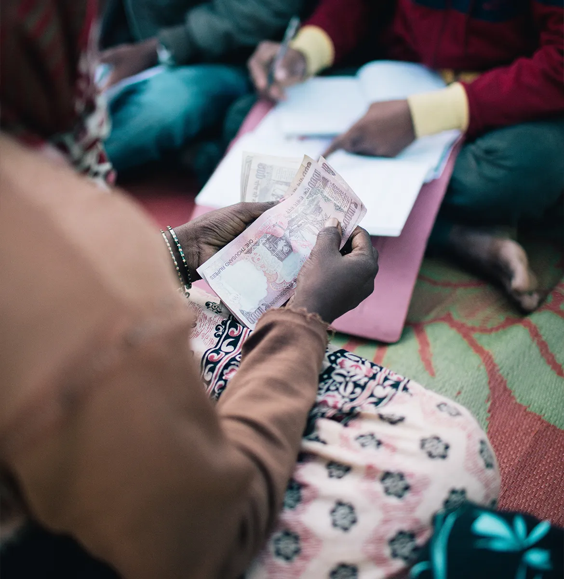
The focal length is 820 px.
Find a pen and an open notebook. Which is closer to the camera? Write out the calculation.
Pen: at (283, 47), depth ~ 144.1 cm
Open notebook: at (357, 172), depth ~ 128.9 cm
Comparison: 128.9 < 144.1
Answer: open notebook
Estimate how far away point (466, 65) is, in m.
1.391
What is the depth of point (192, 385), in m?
0.732
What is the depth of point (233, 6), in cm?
151.9
